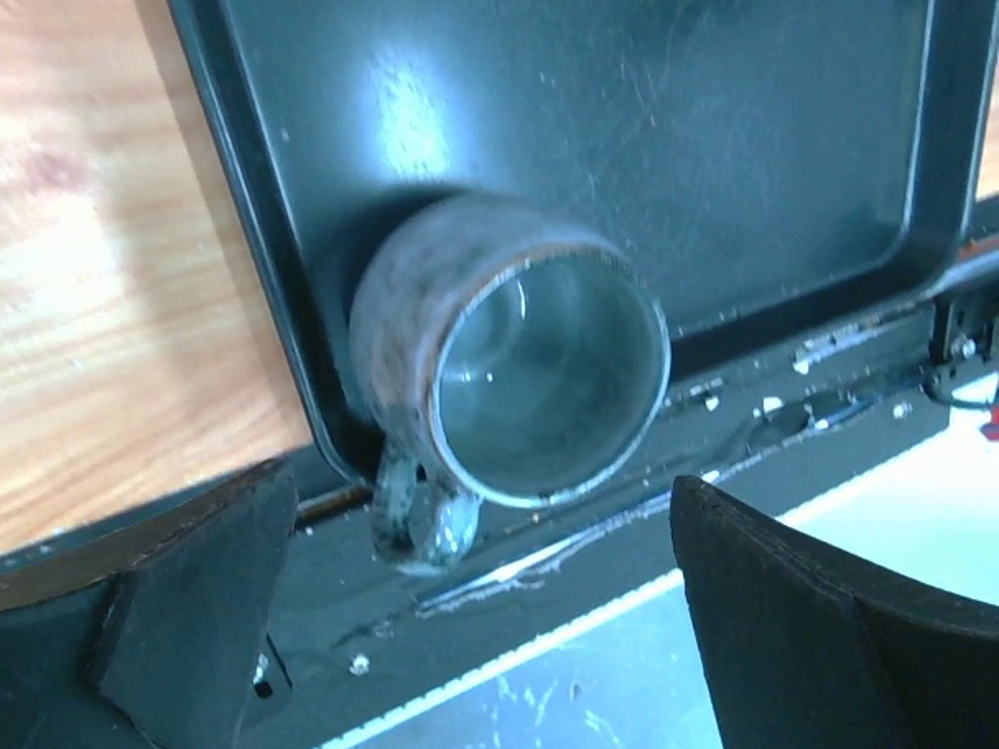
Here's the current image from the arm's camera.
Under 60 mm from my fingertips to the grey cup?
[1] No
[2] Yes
1
